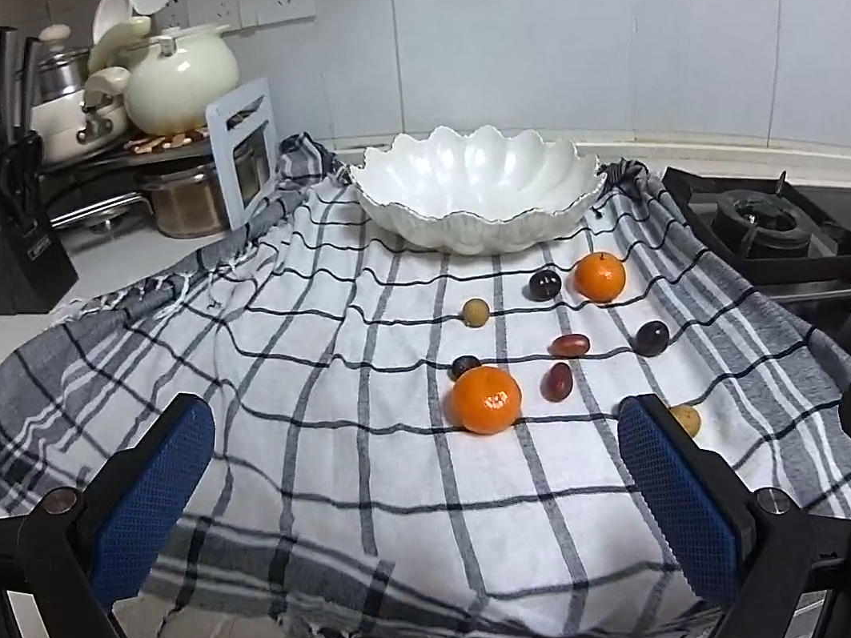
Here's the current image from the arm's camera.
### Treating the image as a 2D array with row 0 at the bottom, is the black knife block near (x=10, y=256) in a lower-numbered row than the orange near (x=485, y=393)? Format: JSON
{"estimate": "no"}

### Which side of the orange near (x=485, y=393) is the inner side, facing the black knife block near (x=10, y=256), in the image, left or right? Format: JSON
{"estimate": "left"}

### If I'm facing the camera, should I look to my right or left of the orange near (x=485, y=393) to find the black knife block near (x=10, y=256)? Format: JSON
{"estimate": "right"}

